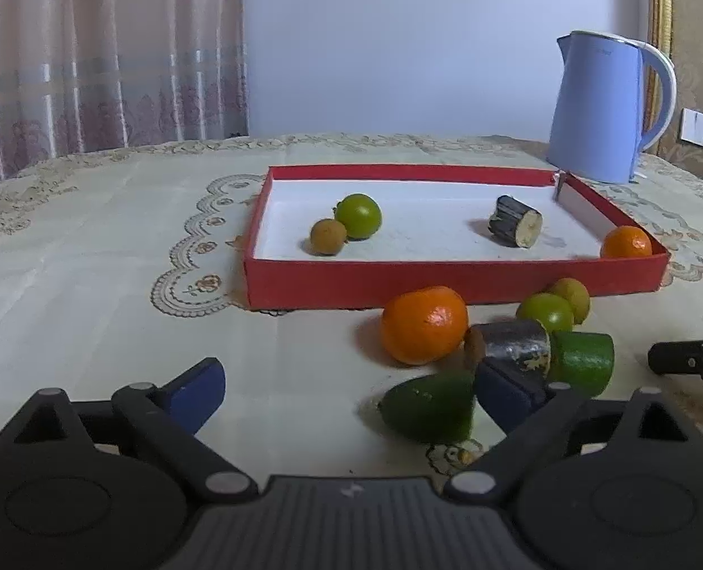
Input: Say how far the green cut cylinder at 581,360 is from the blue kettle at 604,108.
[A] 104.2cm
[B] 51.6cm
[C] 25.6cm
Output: B
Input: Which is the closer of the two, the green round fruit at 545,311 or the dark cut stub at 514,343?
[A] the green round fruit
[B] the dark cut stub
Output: B
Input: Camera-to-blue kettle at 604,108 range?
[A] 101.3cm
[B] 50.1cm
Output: B
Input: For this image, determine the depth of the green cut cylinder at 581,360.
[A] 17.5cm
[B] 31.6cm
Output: A
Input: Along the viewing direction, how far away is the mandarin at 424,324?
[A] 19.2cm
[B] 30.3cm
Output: A
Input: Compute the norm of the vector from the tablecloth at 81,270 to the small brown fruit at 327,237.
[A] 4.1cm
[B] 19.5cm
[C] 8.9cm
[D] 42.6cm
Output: B
